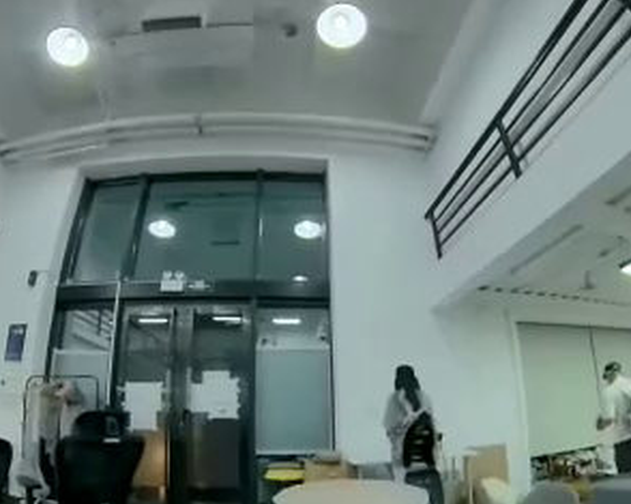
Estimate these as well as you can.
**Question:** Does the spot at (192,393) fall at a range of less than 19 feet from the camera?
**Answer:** yep

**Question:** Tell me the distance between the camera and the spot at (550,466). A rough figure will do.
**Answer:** 9 feet

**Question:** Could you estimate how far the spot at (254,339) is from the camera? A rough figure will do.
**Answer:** 11 feet

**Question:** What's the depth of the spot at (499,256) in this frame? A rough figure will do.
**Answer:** 8 feet

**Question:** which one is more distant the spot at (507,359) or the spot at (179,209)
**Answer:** the spot at (179,209)

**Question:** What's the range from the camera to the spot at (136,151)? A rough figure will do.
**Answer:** 14 feet

